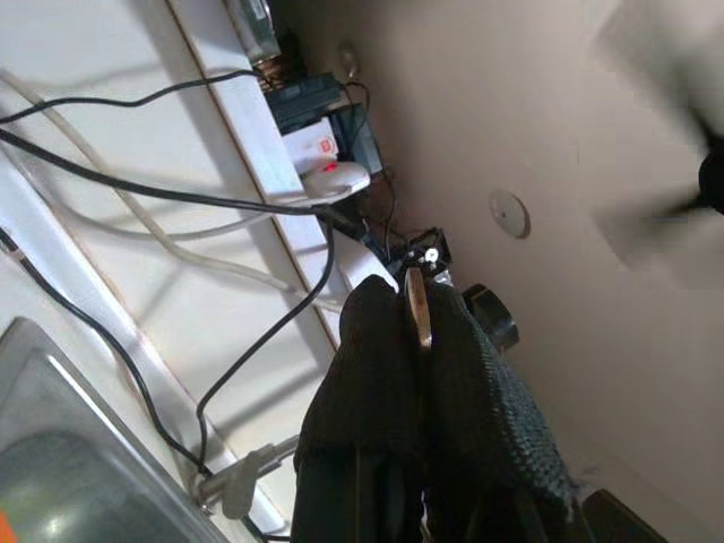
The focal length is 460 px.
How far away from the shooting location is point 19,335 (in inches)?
12.26

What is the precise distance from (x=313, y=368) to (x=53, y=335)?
0.268 meters

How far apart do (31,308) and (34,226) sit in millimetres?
71

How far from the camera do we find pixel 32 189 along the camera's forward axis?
0.369 meters

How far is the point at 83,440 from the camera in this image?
0.332 meters

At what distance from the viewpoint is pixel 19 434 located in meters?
0.272

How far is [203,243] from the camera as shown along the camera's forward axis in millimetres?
439

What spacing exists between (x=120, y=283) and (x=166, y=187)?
4.02 inches

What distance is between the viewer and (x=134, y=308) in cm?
43.7

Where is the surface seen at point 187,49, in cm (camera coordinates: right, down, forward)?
(-14.7, -18.7, 37.8)

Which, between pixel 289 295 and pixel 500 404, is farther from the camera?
pixel 289 295

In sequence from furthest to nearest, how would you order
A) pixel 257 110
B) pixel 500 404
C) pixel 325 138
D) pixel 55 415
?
pixel 325 138
pixel 257 110
pixel 55 415
pixel 500 404

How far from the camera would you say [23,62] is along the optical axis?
1.109ft

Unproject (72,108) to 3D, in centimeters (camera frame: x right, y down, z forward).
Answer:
(-23.0, -13.1, 35.9)

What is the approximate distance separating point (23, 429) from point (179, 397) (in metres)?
0.206

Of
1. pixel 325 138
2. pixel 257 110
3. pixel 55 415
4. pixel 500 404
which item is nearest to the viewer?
pixel 500 404

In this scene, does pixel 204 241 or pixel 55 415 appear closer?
pixel 55 415

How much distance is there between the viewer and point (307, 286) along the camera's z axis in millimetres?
477

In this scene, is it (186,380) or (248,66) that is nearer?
(248,66)

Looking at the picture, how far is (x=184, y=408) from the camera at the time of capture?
0.483 meters

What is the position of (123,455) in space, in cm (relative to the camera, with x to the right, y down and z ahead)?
(-19.5, 14.7, 36.9)

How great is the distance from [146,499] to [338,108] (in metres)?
0.414

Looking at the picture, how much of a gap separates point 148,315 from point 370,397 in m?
0.436
